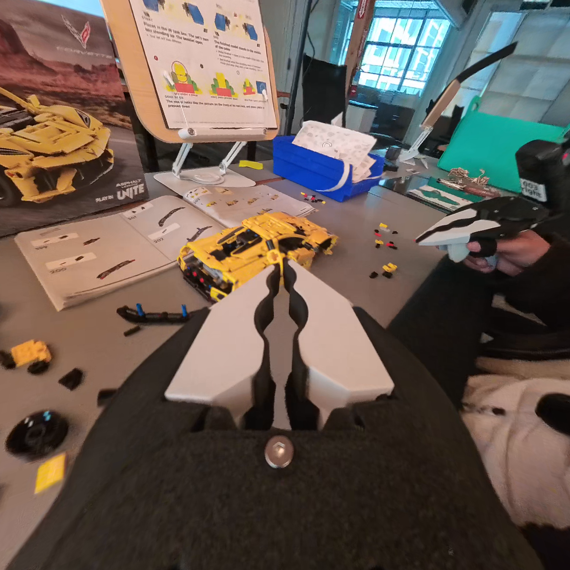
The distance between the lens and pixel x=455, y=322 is 0.329 metres.
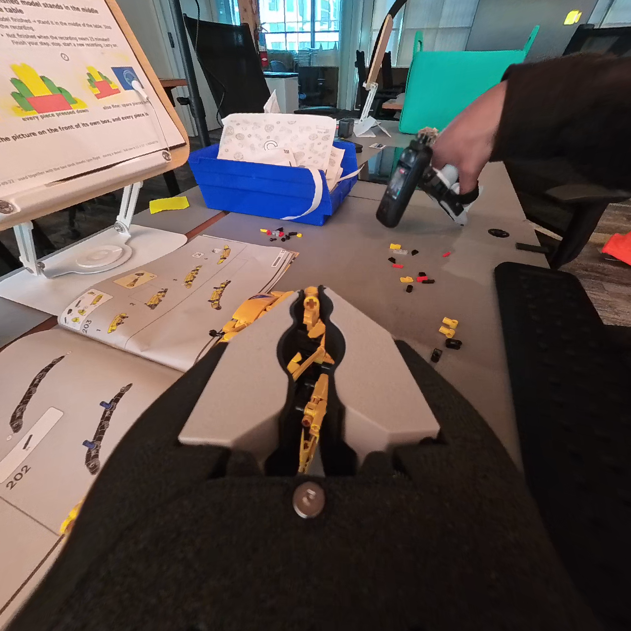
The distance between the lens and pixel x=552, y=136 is 0.315 metres.
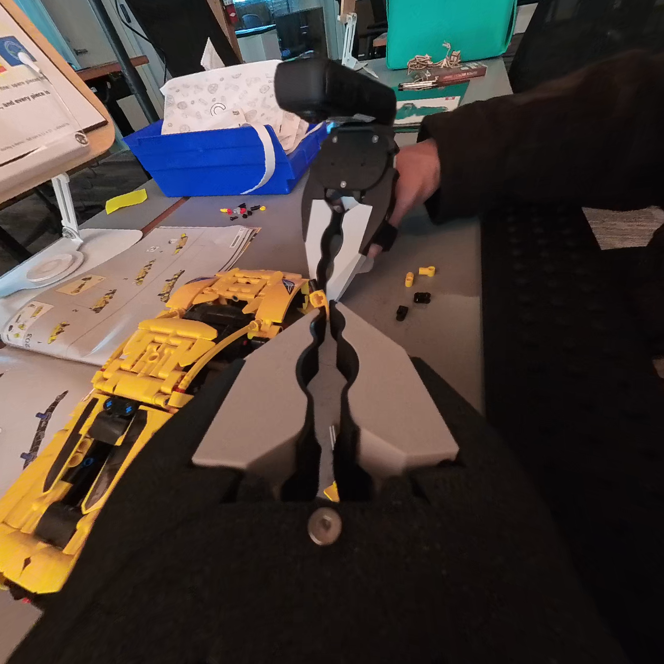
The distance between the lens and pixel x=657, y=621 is 0.113 metres.
